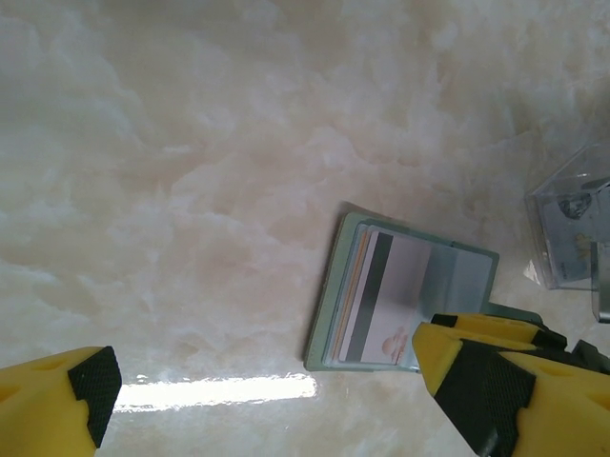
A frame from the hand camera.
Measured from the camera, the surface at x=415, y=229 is 26 cm away.
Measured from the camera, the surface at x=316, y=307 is 24 cm away.
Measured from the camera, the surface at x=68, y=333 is 18 cm away.
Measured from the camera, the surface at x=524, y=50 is 29 cm away.
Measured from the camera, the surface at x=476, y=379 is 19 cm away.
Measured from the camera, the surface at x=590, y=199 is 30 cm away.
